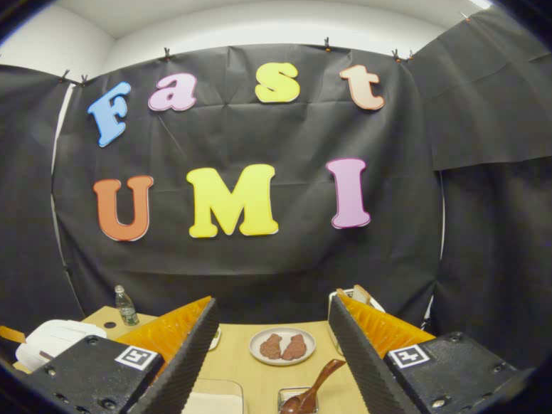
Out of pixel (237,338) and pixel (405,287), the one further from the camera is pixel (405,287).
The distance separating pixel (237,338) and pixel (85,171) is roughly 104.8 cm.
Pixel (328,262) sits 92.2 cm from the camera.
As the crow flies, pixel (328,262) to pixel (162,176) is 81.4 cm.
The distance between the lens and pixel (429,121) is 92.6 cm.
The segment joining pixel (429,121) and pixel (430,74) has a length of 32.4 cm.
